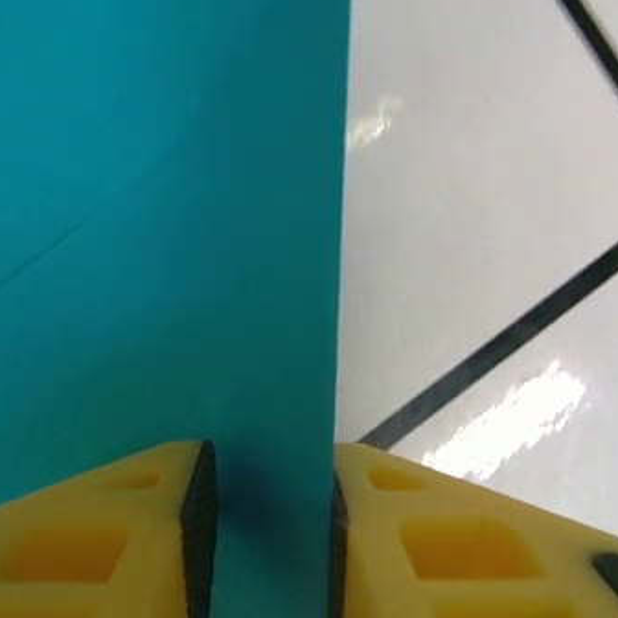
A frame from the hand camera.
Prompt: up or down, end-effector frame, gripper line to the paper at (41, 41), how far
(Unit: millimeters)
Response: 47 up

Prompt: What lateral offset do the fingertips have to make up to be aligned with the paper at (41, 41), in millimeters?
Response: 33 left

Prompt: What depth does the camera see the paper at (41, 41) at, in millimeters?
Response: 106

